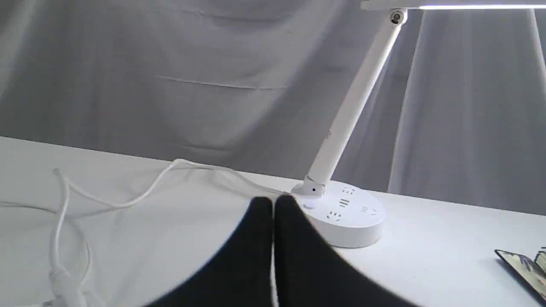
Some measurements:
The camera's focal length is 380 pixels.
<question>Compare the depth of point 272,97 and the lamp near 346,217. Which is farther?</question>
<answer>Point 272,97.</answer>
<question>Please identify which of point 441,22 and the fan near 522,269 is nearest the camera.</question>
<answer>The fan near 522,269.</answer>
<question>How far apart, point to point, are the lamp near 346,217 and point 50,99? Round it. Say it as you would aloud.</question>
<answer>One hundred forty-seven centimetres.</answer>
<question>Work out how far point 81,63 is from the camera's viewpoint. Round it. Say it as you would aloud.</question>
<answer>One hundred fifty-four centimetres.</answer>
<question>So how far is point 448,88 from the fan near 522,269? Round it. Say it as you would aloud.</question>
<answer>Ninety-five centimetres.</answer>
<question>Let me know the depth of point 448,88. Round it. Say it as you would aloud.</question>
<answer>One hundred thirty-seven centimetres.</answer>
